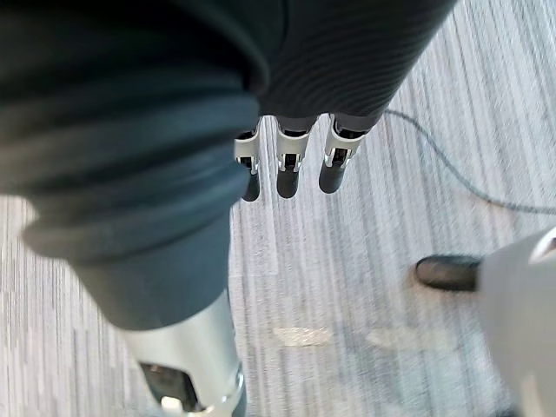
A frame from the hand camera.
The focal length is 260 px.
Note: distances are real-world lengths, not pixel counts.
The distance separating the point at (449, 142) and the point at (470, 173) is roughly 6.9 cm.
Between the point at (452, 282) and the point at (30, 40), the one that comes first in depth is the point at (30, 40).
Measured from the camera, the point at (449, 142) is 50.3 cm away.
